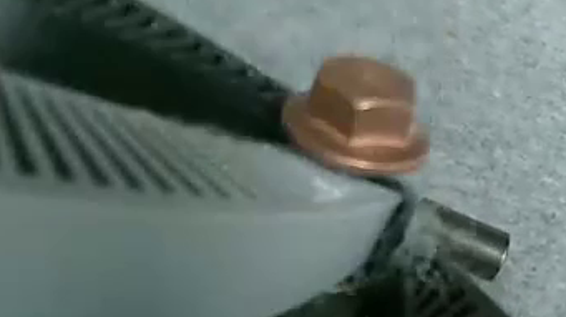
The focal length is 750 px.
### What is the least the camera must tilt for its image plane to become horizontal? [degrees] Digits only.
45

